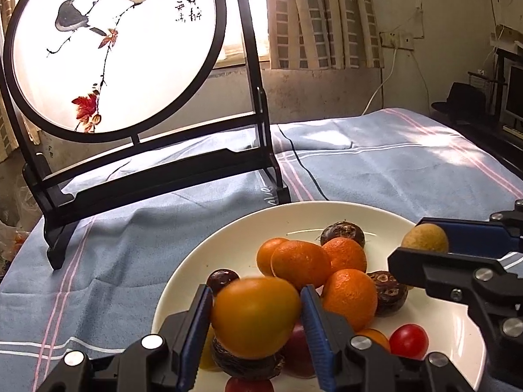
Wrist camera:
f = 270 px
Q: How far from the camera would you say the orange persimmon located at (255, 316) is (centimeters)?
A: 9.7 centimeters
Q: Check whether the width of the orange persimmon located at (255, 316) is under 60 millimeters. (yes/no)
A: yes
